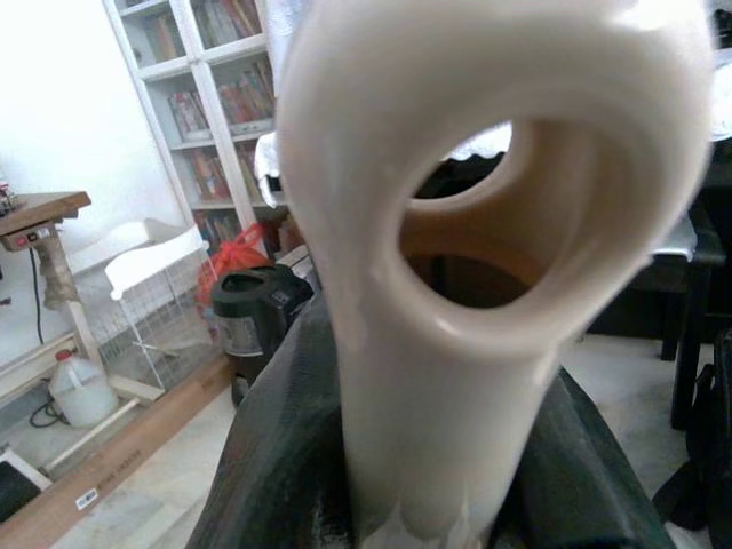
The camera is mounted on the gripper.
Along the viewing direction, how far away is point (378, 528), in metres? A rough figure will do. 0.06 m
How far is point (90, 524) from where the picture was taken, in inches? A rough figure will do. 41 in
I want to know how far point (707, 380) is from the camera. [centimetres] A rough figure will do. 88 cm
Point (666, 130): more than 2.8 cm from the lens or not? yes
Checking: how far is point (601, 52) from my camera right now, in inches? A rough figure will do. 2 in
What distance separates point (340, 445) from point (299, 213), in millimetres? 31 mm
